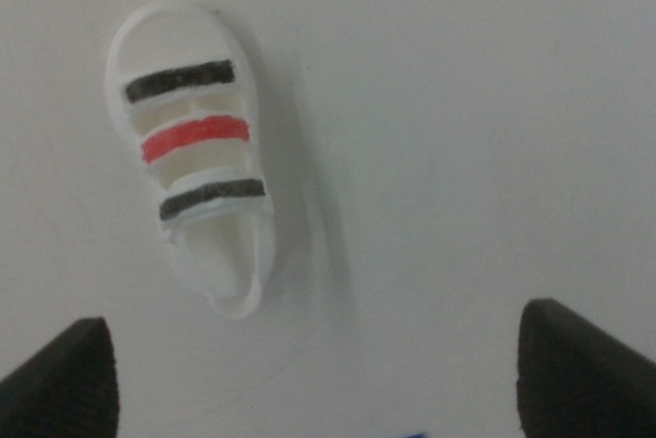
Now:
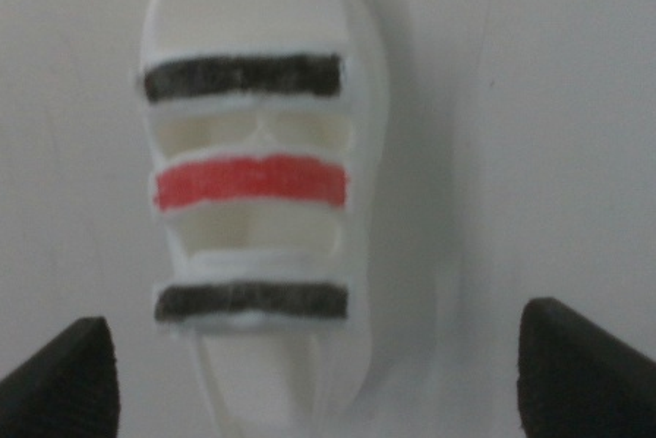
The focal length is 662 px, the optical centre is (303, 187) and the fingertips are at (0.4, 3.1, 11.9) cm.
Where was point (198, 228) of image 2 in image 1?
[173, 167]
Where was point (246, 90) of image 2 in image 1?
[185, 85]
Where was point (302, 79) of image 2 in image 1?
[214, 75]
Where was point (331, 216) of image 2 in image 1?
[243, 146]
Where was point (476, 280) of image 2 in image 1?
[325, 183]
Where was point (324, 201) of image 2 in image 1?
[239, 138]
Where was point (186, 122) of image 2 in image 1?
[151, 112]
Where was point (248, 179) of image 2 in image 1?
[198, 131]
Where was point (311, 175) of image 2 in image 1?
[229, 124]
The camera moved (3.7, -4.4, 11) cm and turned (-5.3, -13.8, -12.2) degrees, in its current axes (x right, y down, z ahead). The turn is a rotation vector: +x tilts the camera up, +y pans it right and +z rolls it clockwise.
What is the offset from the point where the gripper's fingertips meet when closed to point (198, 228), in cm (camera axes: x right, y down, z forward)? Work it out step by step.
Same point in image 1: (173, 167)
Lens distortion: small
Corrected for the turn = (173, 167) rotated by (5.3, 13.8, 12.2) degrees = (346, 96)
Parallax in x = 346 - 198 = 148 px
Pixels from centre = 346 - 303 = 43 px
Depth = (focal length * move right - pixels from centre * move ahead) / parallax = (662 * 3.7 - 43 * 11) / 148 = (2449.4 - 473) / 148 = 1976.4 / 148 = 13.4 cm
Right of the camera = (x - centre x) * depth / focal length = (198 - 303) * 13.4 / 662 = -2.1 cm
Down from the camera = (y - centre y) * depth / focal length = (228 - 187) * 13.4 / 662 = 0.8 cm
Offset = (right, down, depth) - fingertips = (-2.1, 0.8, 13.4) - (0.4, 3.1, 11.9) = (-2.5, -2.3, 1.5) cm
Between the fingers? no
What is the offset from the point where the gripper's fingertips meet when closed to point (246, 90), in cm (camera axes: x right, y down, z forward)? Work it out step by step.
Same point in image 1: (185, 85)
Lens distortion: small
Corrected for the turn = (185, 85) rotated by (5.3, 13.8, 12.2) degrees = (375, 17)
Parallax in x = 375 - 246 = 129 px
Pixels from centre = 375 - 303 = 72 px
Depth = (focal length * move right - pixels from centre * move ahead) / parallax = (662 * 3.7 - 72 * 11) / 129 = (2449.4 - 792) / 129 = 1657.4 / 129 = 12.8 cm
Right of the camera = (x - centre x) * depth / focal length = (246 - 303) * 12.8 / 662 = -1.1 cm
Down from the camera = (y - centre y) * depth / focal length = (90 - 187) * 12.8 / 662 = -1.9 cm
Offset = (right, down, depth) - fingertips = (-1.1, -1.9, 12.8) - (0.4, 3.1, 11.9) = (-1.5, -5.0, 0.9) cm
Between the fingers? no
